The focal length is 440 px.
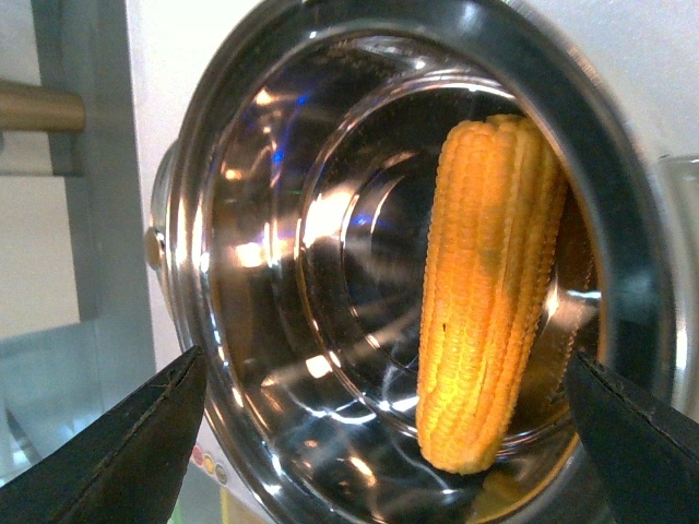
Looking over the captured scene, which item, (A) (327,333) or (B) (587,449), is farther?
(A) (327,333)

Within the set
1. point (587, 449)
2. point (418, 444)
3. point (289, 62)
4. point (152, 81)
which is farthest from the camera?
point (152, 81)

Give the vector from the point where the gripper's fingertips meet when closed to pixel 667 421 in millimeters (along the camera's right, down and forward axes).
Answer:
(49, 5, -24)

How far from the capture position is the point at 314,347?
0.950 ft

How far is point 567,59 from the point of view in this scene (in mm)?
100

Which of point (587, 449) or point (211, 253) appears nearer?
point (587, 449)

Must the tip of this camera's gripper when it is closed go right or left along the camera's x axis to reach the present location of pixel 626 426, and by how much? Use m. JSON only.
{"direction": "right", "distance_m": 0.045}

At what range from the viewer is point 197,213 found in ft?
0.761

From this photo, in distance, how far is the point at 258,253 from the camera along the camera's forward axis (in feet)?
0.889

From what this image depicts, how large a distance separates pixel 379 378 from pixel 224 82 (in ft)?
0.631

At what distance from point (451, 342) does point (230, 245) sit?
139 millimetres

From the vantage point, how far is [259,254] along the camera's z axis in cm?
27.2

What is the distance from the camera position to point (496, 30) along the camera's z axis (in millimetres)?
110

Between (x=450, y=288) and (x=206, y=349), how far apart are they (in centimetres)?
14.5

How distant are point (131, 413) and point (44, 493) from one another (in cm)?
1.8

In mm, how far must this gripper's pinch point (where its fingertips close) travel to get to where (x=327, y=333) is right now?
197

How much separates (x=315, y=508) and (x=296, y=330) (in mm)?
110

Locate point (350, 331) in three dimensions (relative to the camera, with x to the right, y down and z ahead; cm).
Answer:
(0.0, 4.4, 29.6)

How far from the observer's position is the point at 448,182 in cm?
17.6

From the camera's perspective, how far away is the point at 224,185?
23.2 cm

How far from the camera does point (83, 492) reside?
0.061m

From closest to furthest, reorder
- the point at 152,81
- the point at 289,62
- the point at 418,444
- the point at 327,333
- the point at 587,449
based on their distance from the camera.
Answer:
1. the point at 587,449
2. the point at 289,62
3. the point at 418,444
4. the point at 327,333
5. the point at 152,81

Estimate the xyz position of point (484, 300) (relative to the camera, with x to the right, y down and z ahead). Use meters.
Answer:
(0.055, 0.014, 0.177)

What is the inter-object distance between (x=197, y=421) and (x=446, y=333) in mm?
119

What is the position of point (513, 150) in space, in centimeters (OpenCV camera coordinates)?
(6.0, -4.3, 15.9)

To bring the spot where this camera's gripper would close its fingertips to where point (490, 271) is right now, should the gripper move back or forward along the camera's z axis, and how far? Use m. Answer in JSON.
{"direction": "forward", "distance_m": 0.072}

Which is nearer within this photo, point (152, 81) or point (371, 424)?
point (371, 424)
